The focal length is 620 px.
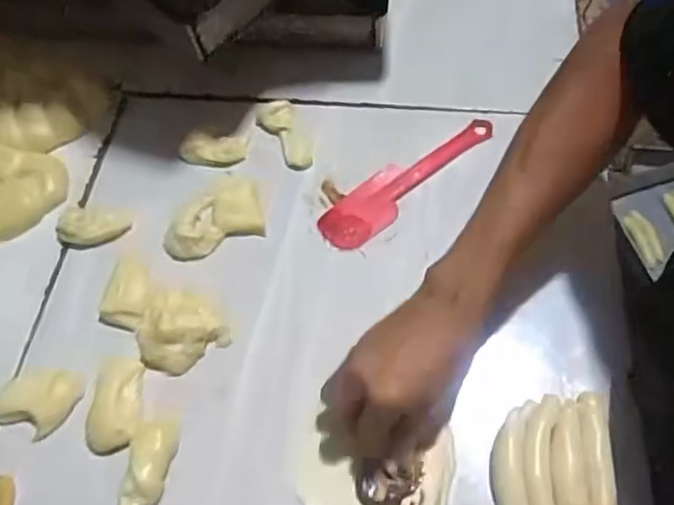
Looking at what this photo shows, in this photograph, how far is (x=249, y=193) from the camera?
1.953 ft

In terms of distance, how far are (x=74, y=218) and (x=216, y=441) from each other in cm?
24.5

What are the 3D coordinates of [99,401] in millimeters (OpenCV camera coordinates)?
(-182, 113, 521)

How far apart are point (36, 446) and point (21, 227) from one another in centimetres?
20.0

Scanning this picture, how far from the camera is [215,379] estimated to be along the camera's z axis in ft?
1.72

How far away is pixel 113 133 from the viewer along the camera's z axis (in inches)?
25.32

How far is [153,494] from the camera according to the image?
19.11 inches

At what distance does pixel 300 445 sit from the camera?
0.50 metres

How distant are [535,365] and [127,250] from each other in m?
0.37

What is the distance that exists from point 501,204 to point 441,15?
278mm

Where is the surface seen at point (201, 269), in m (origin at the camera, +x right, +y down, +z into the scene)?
(-0.117, 0.013, 0.565)

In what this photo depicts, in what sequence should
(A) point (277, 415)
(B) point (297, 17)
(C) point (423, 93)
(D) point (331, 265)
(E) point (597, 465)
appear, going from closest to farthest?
1. (E) point (597, 465)
2. (A) point (277, 415)
3. (D) point (331, 265)
4. (B) point (297, 17)
5. (C) point (423, 93)

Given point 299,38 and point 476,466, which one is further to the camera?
point 299,38

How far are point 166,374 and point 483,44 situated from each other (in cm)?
45.1

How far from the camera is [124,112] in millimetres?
648

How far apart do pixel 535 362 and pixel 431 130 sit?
0.25 m

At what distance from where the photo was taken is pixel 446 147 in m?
0.60

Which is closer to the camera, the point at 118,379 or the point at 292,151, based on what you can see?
the point at 118,379

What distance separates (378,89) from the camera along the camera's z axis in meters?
0.66

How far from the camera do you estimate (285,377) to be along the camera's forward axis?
20.62 inches

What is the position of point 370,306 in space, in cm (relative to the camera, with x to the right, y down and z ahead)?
(3.0, 4.5, 54.5)

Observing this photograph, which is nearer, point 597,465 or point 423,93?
point 597,465

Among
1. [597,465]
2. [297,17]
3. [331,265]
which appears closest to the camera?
[597,465]
